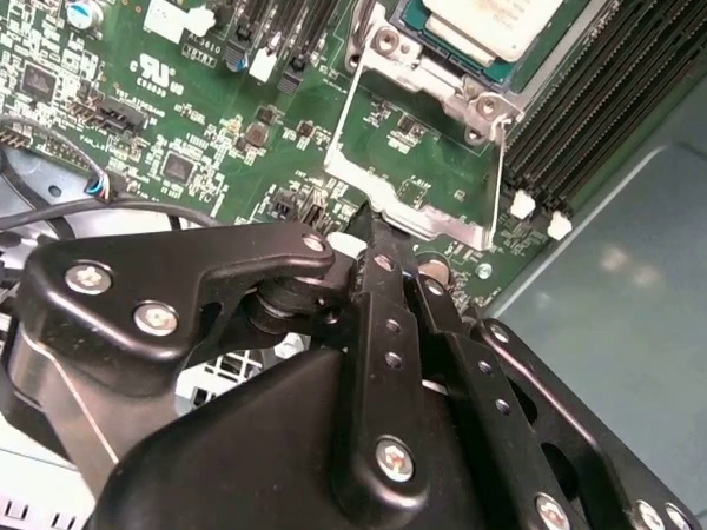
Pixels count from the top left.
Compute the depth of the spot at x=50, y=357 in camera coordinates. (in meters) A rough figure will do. Roughly 0.06 meters from the viewpoint.
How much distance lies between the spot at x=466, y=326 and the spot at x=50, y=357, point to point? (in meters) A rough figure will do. Around 0.09 meters, point to point.
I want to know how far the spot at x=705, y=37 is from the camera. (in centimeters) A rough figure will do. Close to 17 centimeters.
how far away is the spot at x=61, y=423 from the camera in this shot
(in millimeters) Maybe 66 millimeters.
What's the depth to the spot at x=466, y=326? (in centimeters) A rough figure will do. 12 centimeters.
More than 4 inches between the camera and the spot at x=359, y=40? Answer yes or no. yes
